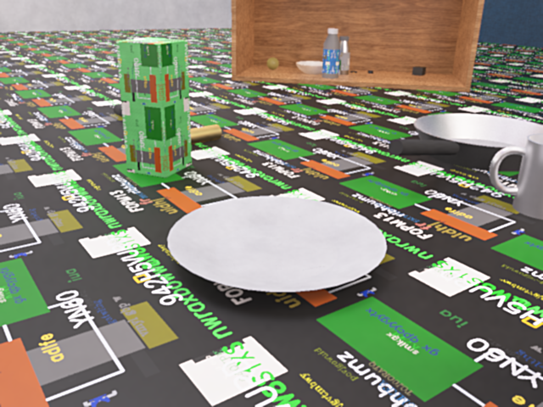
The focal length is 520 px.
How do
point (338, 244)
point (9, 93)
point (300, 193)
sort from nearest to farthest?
1. point (338, 244)
2. point (300, 193)
3. point (9, 93)

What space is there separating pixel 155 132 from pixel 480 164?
49.6 cm

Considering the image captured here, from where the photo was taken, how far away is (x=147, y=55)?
69.7 cm

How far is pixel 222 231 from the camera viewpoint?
57.5 cm

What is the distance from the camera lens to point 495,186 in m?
0.67

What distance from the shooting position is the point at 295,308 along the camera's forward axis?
0.45 m

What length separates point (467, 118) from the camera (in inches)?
39.25

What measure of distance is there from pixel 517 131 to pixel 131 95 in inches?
26.87

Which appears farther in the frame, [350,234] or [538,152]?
[538,152]

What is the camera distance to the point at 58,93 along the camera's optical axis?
1.34 m

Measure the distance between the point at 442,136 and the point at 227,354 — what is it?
2.391 feet

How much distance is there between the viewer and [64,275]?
1.615 feet

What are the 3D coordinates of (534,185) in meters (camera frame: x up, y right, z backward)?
(0.022, 0.320, -0.638)

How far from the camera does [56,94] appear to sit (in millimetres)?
1327

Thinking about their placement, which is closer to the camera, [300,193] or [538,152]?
[538,152]

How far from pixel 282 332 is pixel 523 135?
2.384 ft

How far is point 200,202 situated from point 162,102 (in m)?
0.15

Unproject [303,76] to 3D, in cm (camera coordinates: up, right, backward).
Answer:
(39.1, 9.8, -161.7)

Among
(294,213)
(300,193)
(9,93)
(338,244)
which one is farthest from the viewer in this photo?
(9,93)

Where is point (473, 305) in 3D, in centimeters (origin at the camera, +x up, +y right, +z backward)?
(-9.0, 17.7, -46.0)

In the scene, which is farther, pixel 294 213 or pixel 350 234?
pixel 294 213

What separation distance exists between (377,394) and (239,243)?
24.2 cm

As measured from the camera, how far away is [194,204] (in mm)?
663
